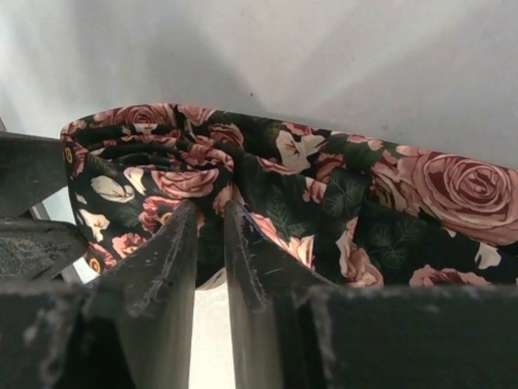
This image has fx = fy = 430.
Prompt: How much space is there between your fingertips and the fabric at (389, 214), in centimeters? Return JSON.
Response: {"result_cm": 5.9}

